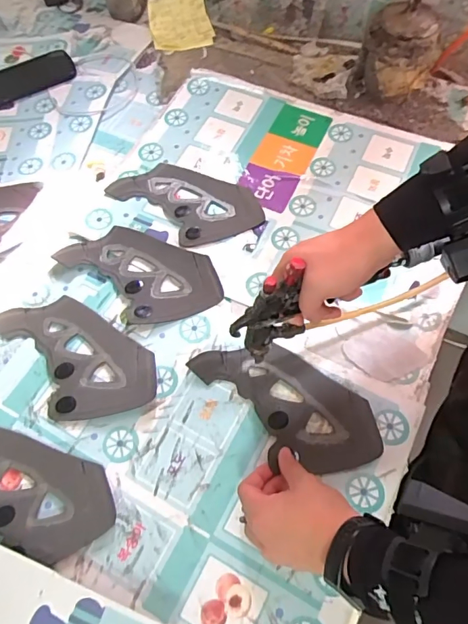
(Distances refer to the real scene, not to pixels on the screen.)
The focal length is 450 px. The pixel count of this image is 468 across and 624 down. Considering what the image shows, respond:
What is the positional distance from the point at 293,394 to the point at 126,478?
211mm

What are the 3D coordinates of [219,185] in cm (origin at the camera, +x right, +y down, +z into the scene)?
(-2.2, -19.2, 67.9)

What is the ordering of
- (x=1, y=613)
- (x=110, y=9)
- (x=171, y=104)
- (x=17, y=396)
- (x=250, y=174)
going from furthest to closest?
(x=110, y=9) > (x=171, y=104) > (x=250, y=174) > (x=17, y=396) > (x=1, y=613)

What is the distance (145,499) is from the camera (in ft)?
1.595

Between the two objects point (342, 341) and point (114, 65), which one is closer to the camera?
point (342, 341)

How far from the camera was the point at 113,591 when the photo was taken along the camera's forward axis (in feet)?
1.468

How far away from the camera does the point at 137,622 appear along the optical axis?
42.0cm

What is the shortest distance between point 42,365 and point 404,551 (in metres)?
0.447

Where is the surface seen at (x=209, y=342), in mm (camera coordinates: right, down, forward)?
(-30, 39, 563)

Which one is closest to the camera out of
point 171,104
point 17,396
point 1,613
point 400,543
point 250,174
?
point 400,543

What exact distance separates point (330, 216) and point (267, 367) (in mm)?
250

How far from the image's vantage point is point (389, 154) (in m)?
0.697

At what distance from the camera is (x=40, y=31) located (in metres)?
0.895

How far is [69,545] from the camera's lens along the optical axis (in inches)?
18.24

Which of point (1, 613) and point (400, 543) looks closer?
point (400, 543)

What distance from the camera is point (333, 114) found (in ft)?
2.438

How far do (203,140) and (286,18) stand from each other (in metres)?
0.315

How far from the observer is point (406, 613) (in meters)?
0.304

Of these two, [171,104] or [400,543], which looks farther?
[171,104]

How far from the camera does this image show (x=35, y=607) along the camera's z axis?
0.430 meters

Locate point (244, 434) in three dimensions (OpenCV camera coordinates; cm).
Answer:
(1.2, 14.0, 51.0)

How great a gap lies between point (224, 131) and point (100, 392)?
465 mm

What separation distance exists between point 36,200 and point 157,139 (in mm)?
215
